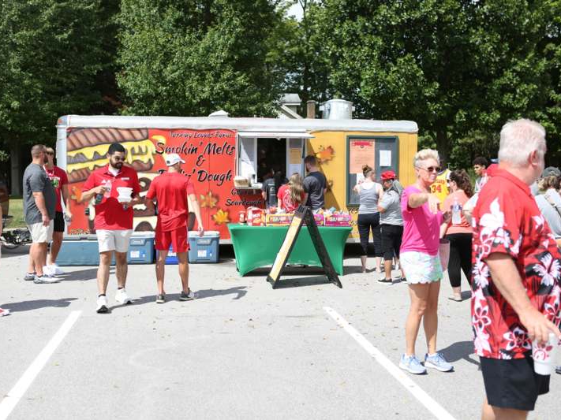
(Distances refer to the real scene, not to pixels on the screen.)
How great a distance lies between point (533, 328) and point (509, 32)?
24.5 metres

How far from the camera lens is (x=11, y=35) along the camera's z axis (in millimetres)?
29609

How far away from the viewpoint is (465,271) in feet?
28.8

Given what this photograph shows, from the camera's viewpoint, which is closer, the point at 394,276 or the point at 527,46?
the point at 394,276

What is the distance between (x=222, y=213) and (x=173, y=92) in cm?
1560

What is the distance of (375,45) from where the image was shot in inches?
970

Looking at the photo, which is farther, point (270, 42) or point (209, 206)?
point (270, 42)

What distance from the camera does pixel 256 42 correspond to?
101ft

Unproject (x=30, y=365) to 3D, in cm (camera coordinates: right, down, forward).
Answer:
(-212, 132, 567)

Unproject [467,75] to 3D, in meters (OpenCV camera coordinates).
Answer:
(7.17, -5.18, 25.51)

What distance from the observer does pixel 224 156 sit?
1320 centimetres

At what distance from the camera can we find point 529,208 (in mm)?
2993

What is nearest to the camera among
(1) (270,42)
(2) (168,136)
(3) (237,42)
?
(2) (168,136)

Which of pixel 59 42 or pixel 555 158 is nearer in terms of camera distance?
pixel 59 42

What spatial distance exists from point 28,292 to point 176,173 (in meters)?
2.82

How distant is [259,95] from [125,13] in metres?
7.22

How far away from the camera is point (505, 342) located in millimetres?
3006

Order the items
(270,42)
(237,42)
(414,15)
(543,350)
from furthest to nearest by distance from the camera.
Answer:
(270,42)
(237,42)
(414,15)
(543,350)

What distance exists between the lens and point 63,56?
105 ft

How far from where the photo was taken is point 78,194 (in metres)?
12.7

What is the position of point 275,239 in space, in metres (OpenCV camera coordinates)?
(-0.08, 0.48, 10.77)

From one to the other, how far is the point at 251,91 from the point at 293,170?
15.9 metres

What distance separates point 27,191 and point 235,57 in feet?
64.1
